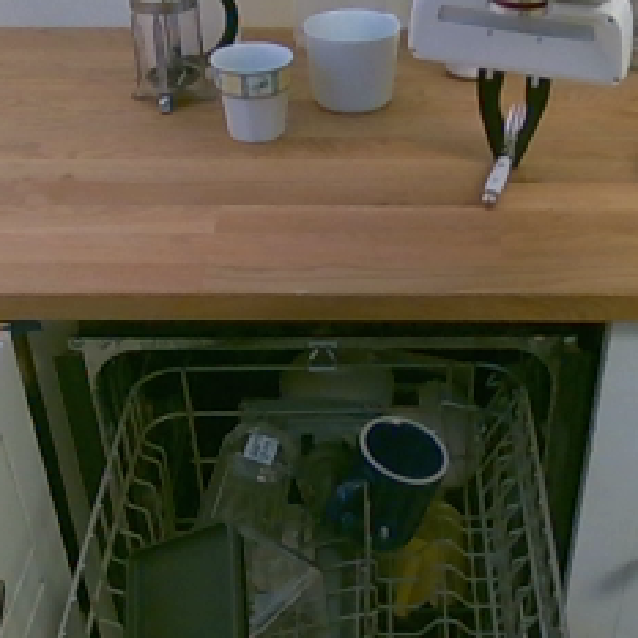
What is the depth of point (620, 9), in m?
0.910
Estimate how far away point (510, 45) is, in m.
0.964
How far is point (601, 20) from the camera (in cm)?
91.6
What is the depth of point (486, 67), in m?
0.994
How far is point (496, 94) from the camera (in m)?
1.007
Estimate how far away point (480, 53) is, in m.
0.979
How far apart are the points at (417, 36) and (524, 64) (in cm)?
10.2
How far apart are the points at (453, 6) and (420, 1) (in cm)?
3.0
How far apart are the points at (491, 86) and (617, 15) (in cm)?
13.8
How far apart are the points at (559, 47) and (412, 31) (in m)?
0.137
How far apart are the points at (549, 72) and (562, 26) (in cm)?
4.3
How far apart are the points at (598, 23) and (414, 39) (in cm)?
16.9
